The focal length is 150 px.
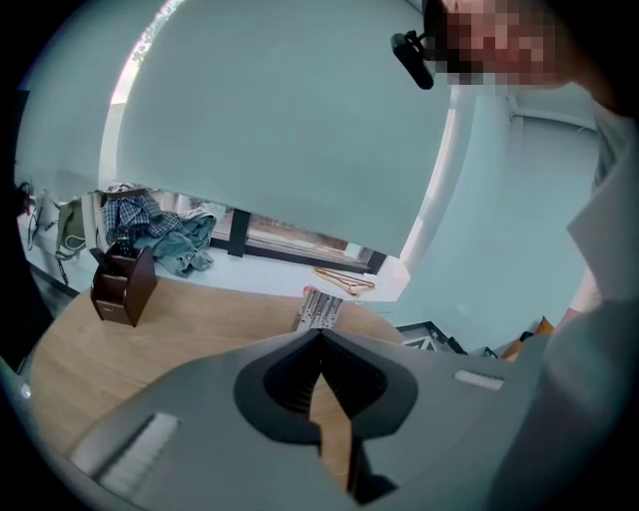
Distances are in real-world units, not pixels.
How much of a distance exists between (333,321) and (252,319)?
0.206 meters

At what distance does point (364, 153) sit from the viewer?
59.4 cm

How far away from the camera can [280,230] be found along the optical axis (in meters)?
0.937

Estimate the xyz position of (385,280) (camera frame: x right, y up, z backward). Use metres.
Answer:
(0.460, -0.178, -0.975)

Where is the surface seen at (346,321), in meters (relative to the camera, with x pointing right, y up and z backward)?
(0.090, -0.214, -0.454)

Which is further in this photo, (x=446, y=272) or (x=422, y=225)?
(x=446, y=272)

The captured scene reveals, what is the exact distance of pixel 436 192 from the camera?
715 millimetres

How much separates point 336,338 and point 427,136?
1.087 meters

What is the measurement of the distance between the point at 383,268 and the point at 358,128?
85.8 centimetres

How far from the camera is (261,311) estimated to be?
384 mm

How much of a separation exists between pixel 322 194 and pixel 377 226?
334 mm

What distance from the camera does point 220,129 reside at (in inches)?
16.66

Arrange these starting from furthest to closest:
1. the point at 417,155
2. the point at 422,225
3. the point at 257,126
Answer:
the point at 422,225 → the point at 417,155 → the point at 257,126

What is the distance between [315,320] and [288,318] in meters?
0.098

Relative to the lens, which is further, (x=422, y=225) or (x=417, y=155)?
(x=422, y=225)

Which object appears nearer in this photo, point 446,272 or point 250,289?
point 250,289

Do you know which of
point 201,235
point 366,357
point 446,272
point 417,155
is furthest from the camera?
point 446,272

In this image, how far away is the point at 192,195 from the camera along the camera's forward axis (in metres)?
0.506

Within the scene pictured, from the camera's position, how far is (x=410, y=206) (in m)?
0.750

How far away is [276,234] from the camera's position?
939 mm

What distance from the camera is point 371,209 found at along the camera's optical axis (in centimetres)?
70.5

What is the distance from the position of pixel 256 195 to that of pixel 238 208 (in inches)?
3.77

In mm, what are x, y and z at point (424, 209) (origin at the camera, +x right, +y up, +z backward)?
(641, 280, -782)
